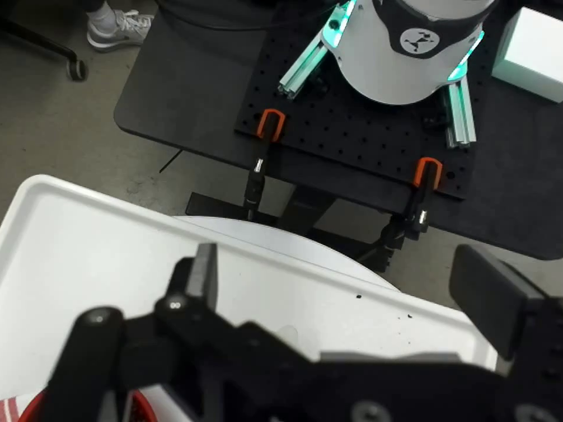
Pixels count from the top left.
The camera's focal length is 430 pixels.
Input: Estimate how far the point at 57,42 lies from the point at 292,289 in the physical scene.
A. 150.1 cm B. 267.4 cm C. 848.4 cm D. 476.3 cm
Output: A. 150.1 cm
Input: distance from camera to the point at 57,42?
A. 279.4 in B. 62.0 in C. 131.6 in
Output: B. 62.0 in
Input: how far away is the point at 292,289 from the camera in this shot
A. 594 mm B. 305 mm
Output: A. 594 mm
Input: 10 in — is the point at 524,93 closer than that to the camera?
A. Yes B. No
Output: B. No
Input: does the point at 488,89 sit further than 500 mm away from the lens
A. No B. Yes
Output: B. Yes
